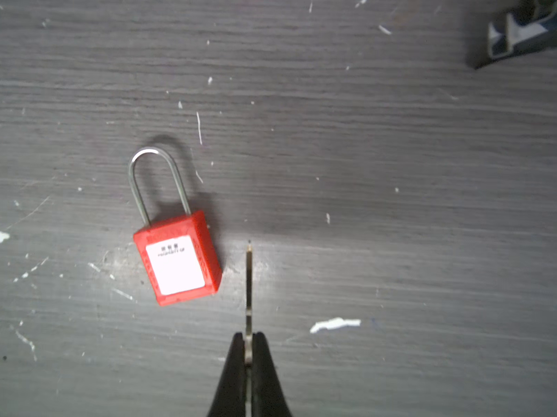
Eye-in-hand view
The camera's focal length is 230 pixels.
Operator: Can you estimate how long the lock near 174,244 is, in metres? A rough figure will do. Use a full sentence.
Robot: Measured along its longest side, the lock near 174,244 is about 0.09 m.
